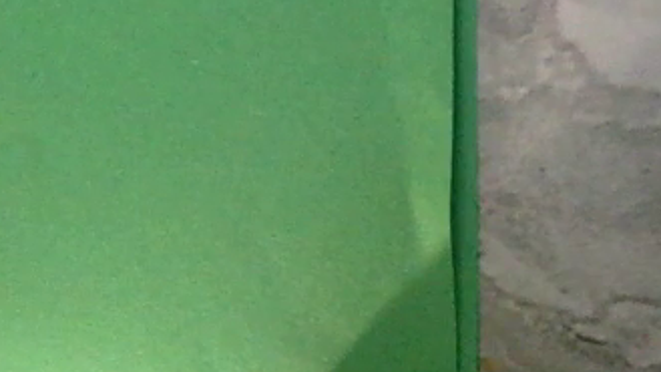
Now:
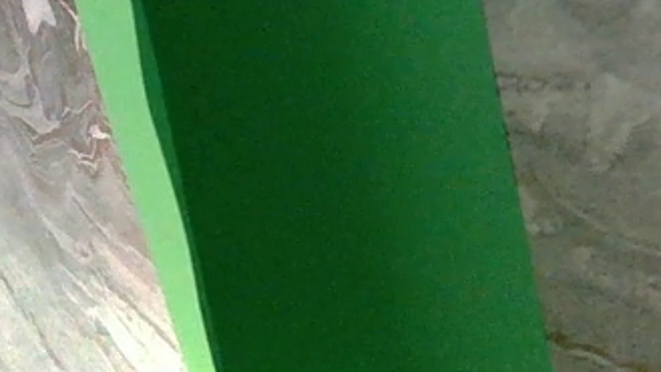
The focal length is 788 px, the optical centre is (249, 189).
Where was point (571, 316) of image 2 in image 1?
out of view
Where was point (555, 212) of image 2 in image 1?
out of view
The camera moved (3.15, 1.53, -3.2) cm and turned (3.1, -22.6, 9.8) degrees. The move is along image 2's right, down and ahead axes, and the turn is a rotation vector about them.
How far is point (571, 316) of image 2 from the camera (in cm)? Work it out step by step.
Same point in image 1: out of view, so can't triangulate
Depth ≈ 7.6 cm
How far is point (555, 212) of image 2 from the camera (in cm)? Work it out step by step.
Same point in image 1: out of view, so can't triangulate
Depth ≈ 7.4 cm
